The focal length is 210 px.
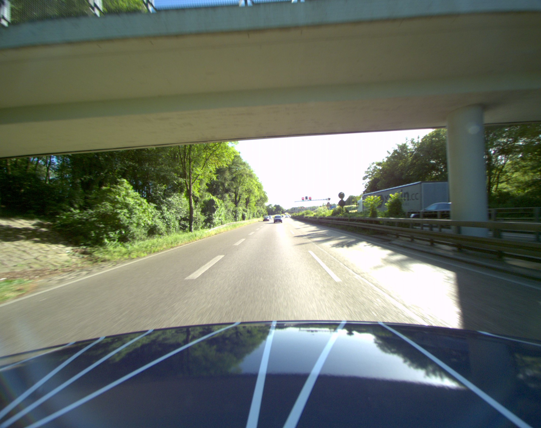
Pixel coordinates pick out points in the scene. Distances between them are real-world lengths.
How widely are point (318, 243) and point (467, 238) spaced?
6.23 m

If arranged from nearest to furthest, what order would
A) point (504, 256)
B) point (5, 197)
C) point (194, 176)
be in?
point (504, 256) → point (5, 197) → point (194, 176)

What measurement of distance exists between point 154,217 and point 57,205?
5351mm

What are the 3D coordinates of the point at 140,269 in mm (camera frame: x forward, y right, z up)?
(7108, -4431, -1907)

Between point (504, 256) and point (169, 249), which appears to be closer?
point (504, 256)

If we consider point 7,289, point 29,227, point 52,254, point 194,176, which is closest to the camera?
point 7,289

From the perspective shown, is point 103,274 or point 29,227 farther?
point 29,227

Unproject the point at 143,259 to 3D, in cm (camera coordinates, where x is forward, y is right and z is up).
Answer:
(883, -540, -195)

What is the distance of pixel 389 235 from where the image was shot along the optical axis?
11.5m

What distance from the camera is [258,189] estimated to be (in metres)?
64.3

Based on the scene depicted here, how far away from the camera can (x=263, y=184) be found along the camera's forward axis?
204 ft

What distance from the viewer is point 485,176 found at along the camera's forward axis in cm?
714

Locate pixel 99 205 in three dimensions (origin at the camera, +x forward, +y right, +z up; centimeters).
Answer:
(1394, -1134, 55)

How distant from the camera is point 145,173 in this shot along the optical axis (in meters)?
15.3

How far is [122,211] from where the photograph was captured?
12705 millimetres

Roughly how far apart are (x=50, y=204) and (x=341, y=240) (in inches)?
688

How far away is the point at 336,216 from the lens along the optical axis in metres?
22.2

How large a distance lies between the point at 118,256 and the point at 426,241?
14.0 meters

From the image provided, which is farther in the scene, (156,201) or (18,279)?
(156,201)

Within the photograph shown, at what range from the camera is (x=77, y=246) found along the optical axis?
35.9ft

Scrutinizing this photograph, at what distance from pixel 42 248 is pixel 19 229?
185 centimetres

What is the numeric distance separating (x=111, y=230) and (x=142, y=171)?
596 centimetres

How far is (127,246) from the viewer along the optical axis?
41.2 ft
